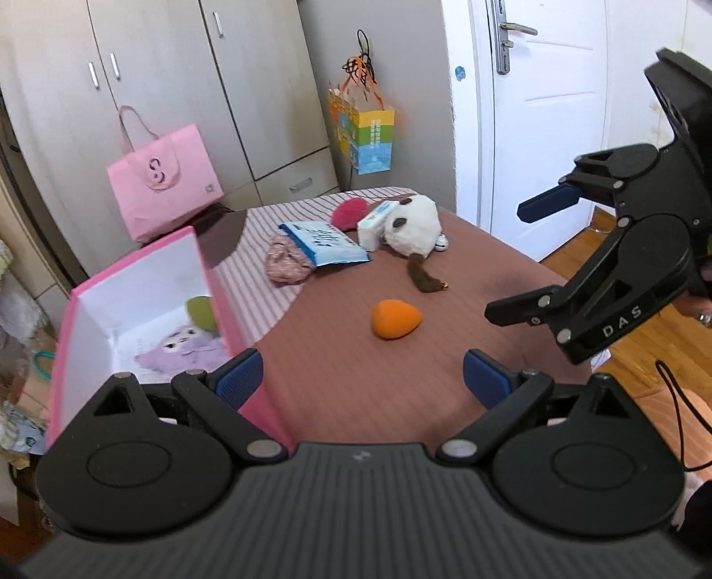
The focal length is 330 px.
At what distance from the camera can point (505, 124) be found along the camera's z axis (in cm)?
79.2

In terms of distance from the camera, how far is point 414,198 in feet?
1.398

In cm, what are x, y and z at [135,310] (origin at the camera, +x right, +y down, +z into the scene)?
(-32.0, 5.1, 39.4)

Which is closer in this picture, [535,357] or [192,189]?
[535,357]

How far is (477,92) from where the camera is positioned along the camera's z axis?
0.697 meters

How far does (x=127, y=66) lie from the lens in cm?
66.7

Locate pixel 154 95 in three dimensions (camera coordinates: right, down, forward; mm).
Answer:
(-637, -555, 773)

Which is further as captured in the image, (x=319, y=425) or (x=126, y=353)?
(x=126, y=353)

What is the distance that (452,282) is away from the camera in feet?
1.315

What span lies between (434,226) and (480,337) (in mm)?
161

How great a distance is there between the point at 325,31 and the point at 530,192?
903 mm

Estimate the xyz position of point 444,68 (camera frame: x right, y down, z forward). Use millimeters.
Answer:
(194, -473, 643)

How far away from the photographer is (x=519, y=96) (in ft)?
2.504

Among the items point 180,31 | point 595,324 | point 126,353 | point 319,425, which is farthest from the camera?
point 180,31

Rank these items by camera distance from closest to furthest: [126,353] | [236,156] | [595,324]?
1. [595,324]
2. [126,353]
3. [236,156]

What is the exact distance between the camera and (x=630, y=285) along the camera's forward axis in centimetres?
10.6

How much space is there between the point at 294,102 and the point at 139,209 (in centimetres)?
66.9

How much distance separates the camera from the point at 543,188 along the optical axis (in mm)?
1041

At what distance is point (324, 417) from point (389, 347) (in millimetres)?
101

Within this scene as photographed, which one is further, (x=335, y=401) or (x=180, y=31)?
(x=180, y=31)

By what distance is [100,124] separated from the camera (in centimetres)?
69.7

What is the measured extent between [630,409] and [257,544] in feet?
0.300

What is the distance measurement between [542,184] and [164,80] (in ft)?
4.300
